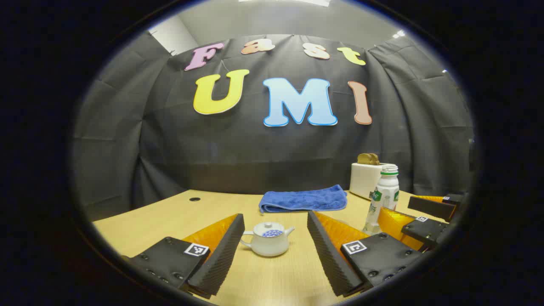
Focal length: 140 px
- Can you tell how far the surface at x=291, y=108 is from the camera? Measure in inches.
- 26in
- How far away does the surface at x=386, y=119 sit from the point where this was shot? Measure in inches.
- 25in
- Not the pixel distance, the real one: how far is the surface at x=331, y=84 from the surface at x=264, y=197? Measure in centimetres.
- 79cm
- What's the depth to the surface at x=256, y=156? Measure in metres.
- 0.70m
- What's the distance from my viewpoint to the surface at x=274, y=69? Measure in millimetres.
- 689mm
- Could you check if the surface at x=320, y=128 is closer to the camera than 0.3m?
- no
